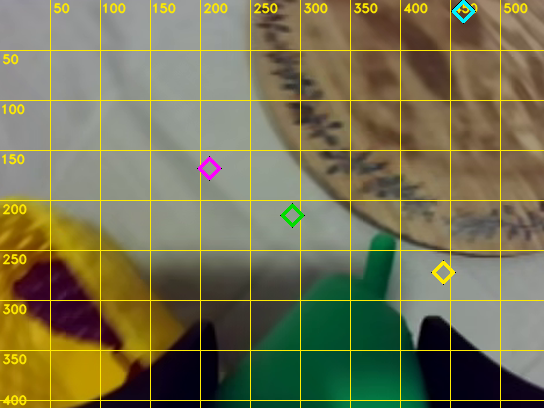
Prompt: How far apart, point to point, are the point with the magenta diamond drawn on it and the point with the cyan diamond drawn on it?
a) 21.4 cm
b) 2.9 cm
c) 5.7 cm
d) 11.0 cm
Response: a)

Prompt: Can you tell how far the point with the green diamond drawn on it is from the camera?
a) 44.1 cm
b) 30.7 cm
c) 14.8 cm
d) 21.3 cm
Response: b)

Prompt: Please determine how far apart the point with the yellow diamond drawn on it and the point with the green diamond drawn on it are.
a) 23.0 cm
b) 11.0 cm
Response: b)

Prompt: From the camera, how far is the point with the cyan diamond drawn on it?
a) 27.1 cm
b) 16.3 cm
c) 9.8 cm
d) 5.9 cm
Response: a)

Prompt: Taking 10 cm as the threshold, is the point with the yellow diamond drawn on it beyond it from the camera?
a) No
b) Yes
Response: b)

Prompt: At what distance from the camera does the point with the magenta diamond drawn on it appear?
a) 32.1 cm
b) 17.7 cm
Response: a)

